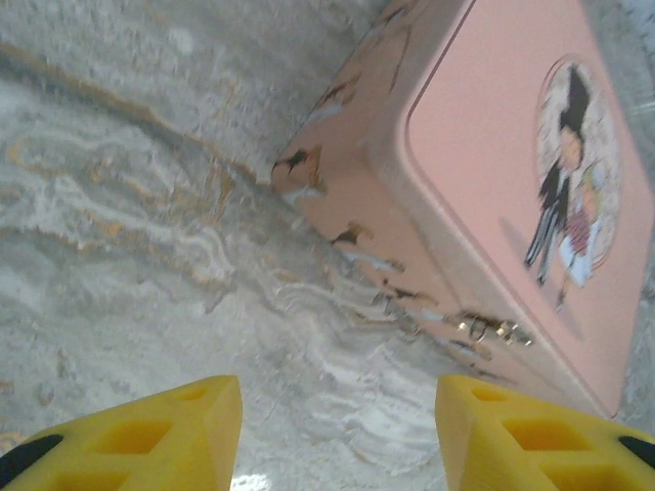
Prompt: Looking at this photo, what's the depth of the grey marbled table at (123, 236)? Measure in centimetres. Use a full sentence.
Response: Looking through the camera, the grey marbled table at (123, 236) is about 15.5 centimeters away.

Prompt: How far from the camera would you say the point at (178, 64) is? Measure in centimetres. Use a full sentence.
Response: Measured from the camera, the point at (178, 64) is 16.9 centimeters away.

Prompt: Please compare the point at (223, 466) and the point at (112, 97) and say which is nearer to the camera. Use a full sentence.
Response: Out of the point at (223, 466) and the point at (112, 97), closest to the camera is the point at (223, 466).

Prompt: If I'm looking through this camera, how far away is the point at (484, 354)? Measure in centimetres. Use a full sentence.
Response: The depth of the point at (484, 354) is 24.1 centimeters.

